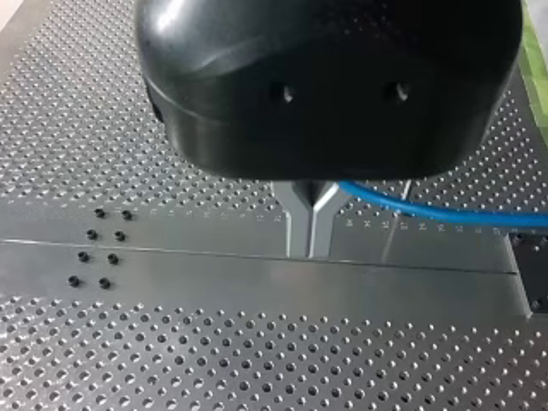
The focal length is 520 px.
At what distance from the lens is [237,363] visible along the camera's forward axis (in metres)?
0.46

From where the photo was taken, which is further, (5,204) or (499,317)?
(5,204)

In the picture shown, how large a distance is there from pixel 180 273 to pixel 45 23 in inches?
21.57

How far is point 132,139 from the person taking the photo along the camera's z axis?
0.66m

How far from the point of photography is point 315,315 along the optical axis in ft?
1.63

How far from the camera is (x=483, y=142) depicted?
0.67 meters

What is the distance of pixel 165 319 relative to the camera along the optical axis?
0.49 m

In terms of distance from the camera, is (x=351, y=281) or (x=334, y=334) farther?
(x=351, y=281)

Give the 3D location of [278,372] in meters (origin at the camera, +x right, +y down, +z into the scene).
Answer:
(0.004, 0.148, 0.458)

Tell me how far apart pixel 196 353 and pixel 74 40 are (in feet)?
1.86

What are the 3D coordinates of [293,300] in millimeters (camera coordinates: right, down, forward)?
(19, 93, 508)

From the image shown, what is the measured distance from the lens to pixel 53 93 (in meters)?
0.72

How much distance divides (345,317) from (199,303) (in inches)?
5.56

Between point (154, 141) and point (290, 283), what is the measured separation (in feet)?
0.89

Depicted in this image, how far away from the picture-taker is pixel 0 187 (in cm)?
59.9

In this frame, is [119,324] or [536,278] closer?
[119,324]

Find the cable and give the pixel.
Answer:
(482, 220)

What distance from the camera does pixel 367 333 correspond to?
0.49m
